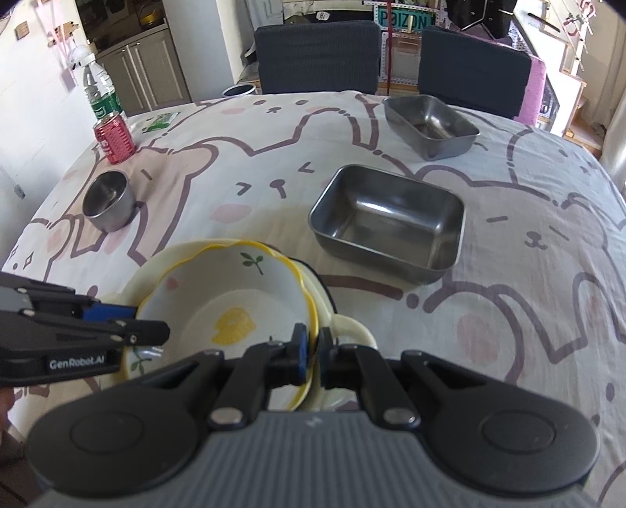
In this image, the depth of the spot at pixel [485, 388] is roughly 6.1 cm.
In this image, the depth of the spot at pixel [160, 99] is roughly 204.1 cm.
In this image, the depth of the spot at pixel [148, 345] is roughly 17.1 cm.
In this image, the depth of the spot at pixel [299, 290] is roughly 17.1 cm.
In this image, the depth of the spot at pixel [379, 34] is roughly 66.0 cm.
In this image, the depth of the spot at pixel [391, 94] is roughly 176.2 cm.
